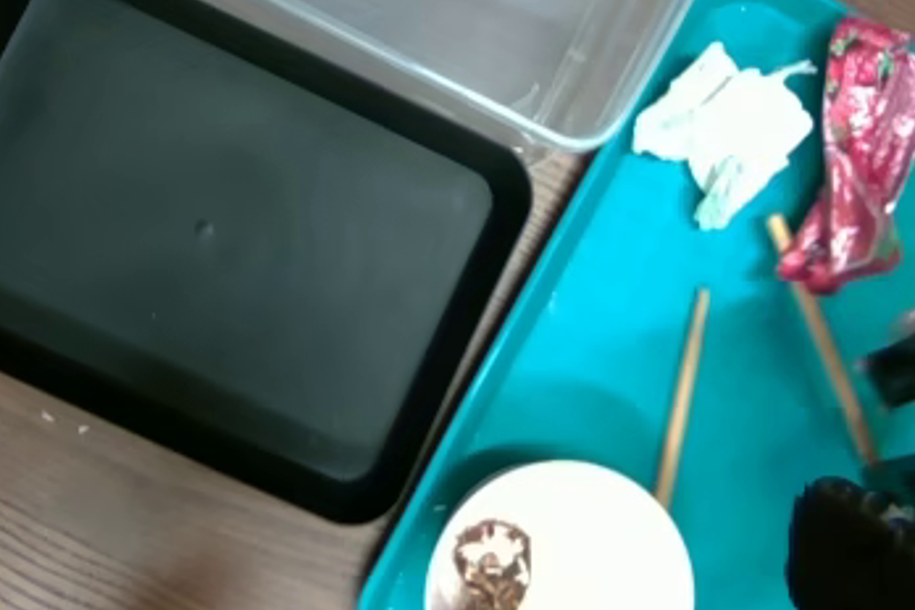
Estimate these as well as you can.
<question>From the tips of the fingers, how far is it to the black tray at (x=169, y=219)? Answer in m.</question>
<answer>0.34m</answer>
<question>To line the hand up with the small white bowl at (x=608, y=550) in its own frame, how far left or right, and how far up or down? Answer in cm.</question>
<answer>right 10cm, down 25cm</answer>
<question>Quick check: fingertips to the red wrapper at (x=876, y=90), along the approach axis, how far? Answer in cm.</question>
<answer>33cm</answer>
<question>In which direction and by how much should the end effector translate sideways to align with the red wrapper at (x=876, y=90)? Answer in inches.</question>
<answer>right 10in</answer>
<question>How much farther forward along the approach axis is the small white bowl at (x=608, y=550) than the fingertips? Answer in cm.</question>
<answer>22cm</answer>
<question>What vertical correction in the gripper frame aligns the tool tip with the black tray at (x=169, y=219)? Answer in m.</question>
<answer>down 0.11m</answer>
